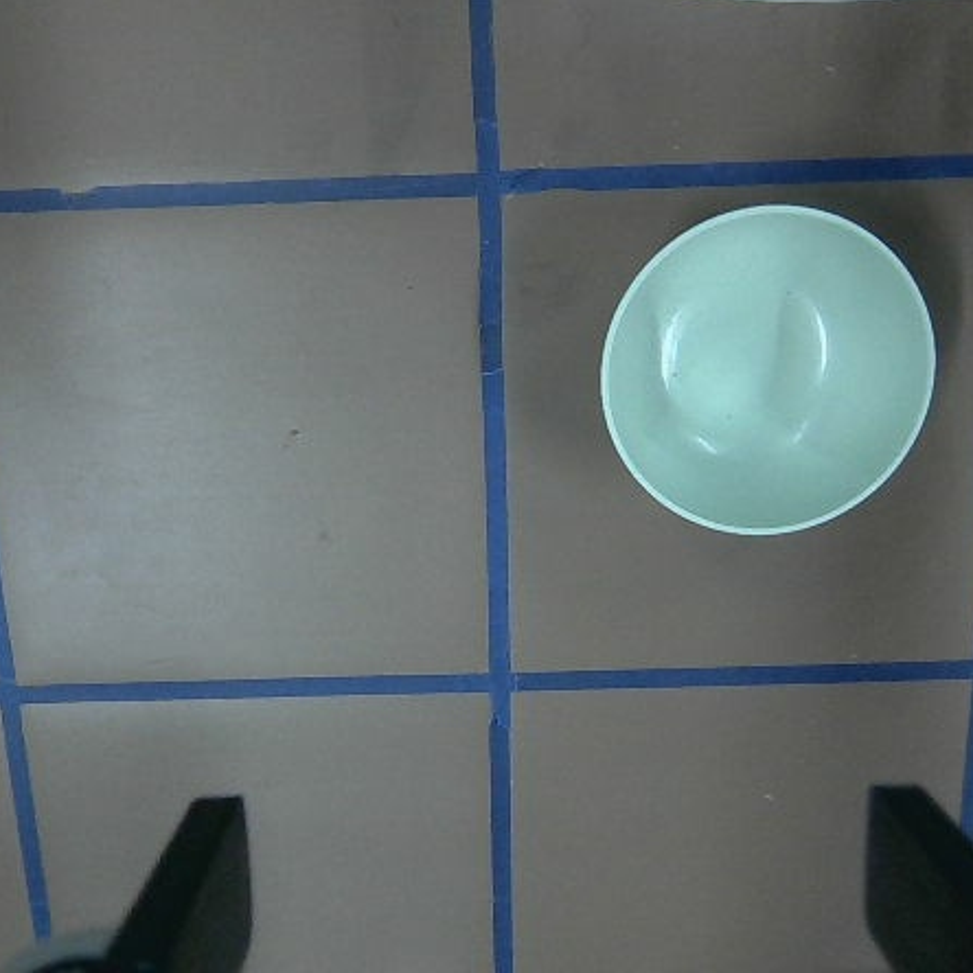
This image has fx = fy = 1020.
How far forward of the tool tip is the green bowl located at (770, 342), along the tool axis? roughly 0.309m
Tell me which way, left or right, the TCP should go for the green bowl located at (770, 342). right
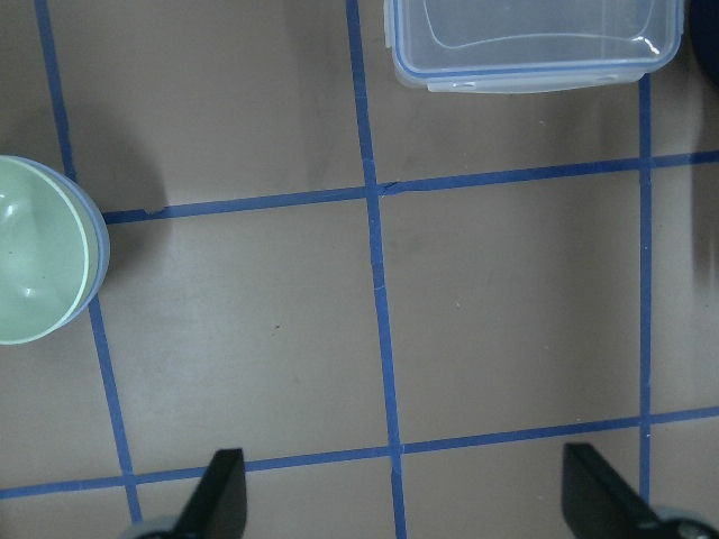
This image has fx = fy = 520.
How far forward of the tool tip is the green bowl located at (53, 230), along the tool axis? roughly 0.271m
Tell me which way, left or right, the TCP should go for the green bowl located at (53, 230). left
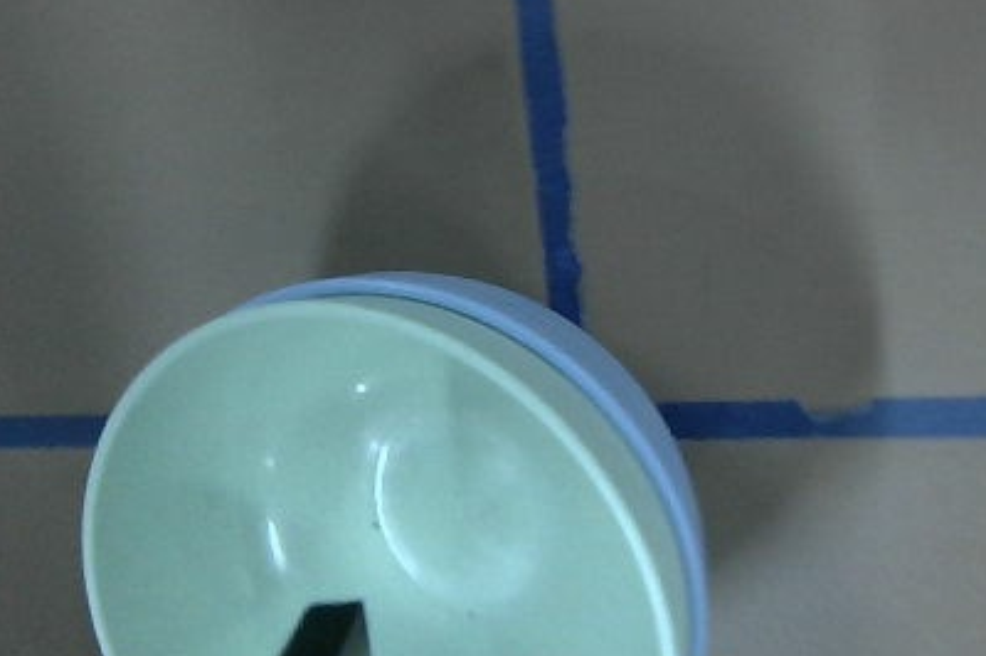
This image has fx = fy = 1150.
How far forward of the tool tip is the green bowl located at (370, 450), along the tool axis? roughly 0.120m
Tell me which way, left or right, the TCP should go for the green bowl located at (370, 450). left
